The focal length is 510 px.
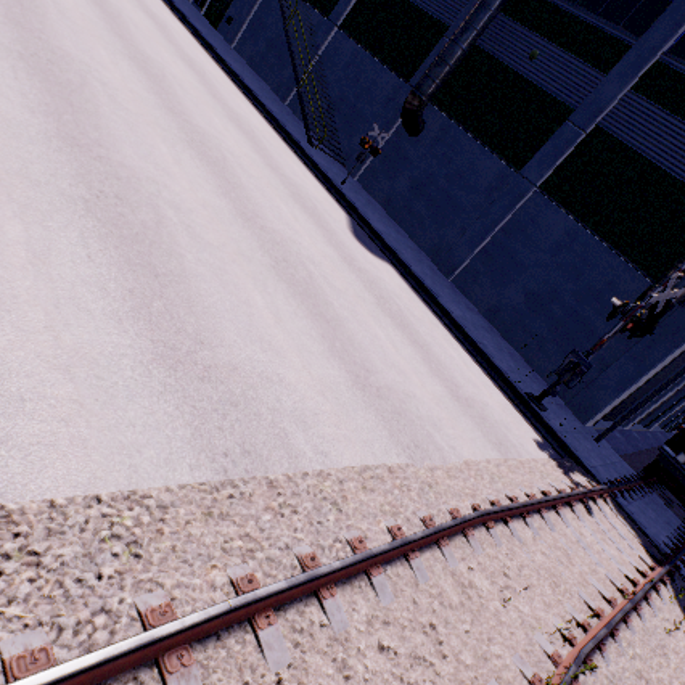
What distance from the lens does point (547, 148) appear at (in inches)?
795

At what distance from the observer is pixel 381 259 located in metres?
17.7

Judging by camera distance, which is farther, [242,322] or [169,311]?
[242,322]

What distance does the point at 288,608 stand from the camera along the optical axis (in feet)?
14.0

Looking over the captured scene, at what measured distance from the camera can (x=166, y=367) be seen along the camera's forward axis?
5.86 meters

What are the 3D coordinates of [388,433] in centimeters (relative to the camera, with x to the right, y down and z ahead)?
(74, 147, 824)

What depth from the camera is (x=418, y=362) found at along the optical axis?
12.0 meters

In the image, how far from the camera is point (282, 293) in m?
9.70

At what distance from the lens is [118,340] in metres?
5.68

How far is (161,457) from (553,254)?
18.3 m

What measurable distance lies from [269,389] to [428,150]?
20.1m

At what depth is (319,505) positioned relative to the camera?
5.62 m

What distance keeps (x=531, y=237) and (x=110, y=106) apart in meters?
15.4

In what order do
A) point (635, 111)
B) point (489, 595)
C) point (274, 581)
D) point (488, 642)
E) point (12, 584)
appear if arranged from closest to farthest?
point (12, 584)
point (274, 581)
point (488, 642)
point (489, 595)
point (635, 111)

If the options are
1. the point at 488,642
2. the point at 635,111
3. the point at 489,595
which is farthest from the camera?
the point at 635,111

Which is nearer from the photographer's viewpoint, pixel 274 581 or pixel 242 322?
pixel 274 581

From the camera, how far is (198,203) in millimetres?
10330

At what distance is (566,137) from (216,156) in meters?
13.7

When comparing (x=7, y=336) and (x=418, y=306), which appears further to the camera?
(x=418, y=306)

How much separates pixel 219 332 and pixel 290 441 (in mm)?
1929

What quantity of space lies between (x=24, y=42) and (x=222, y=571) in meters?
11.7

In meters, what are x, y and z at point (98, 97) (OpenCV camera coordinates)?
(-5.18, -5.21, 11.14)

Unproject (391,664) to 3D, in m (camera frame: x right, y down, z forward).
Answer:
(0.44, 2.90, 4.55)
